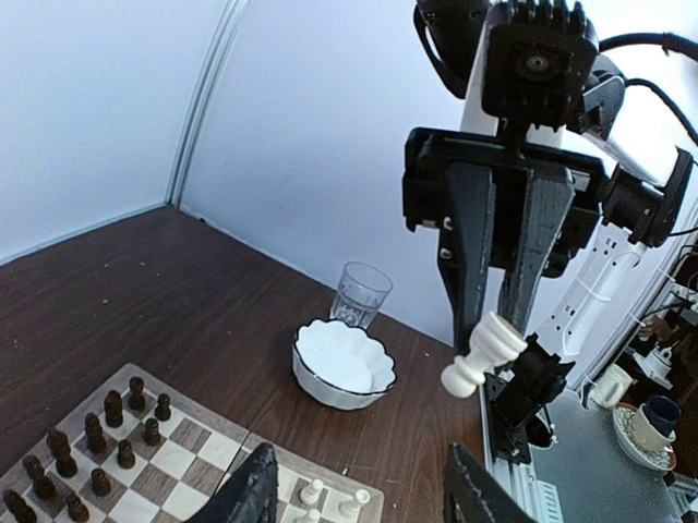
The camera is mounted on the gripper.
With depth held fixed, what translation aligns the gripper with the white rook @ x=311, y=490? Left: 4.2 cm, down: 18.8 cm.
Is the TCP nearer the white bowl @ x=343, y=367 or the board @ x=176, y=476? The board.
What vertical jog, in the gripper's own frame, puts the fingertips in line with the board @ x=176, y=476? Down: 16.3 cm.
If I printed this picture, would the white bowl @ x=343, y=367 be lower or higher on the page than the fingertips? Higher.
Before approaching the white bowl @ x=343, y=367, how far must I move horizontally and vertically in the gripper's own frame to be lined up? Left: 2.7 cm, down: 23.4 cm.
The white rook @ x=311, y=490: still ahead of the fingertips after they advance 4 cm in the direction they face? Yep.
